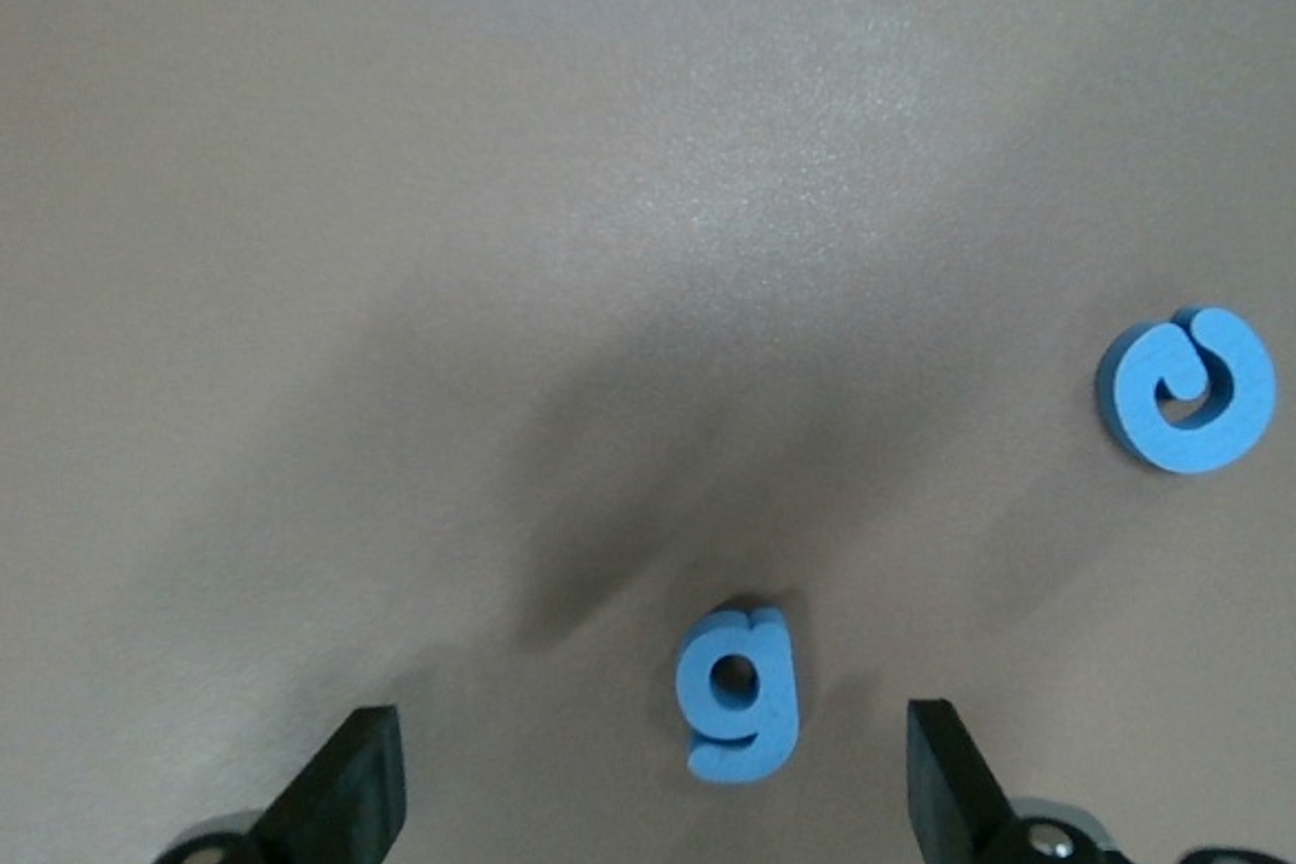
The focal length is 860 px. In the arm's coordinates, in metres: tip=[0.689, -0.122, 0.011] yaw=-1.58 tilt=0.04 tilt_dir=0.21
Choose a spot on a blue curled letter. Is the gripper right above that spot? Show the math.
Blue curled letter: at (1184, 355)
Going straight down, the gripper lands at: (661, 683)
Gap right in the picture ≈ 0.104 m
Gap up in the picture ≈ 0.067 m
Picture right, in the arm's axes = (cos(yaw), sin(yaw)) = (cos(-1.58), sin(-1.58)) = (-0.009, -1.000)
Picture up, in the arm's axes = (-sin(yaw), cos(yaw)) = (1.000, -0.009)
Move = gap right * picture right + gap up * picture up = 0.104 * (-0.009, -1.000) + 0.067 * (1.000, -0.009) = (0.066, -0.105) m
Target = tip + move = (0.689, -0.122) + (0.066, -0.105) = (0.755, -0.227) m
Distance to move = sqrt(0.066^2 + (-0.105)^2) = 0.124 m
Lined up (within 0.02 m)? 0.124 >= 0.02, so no
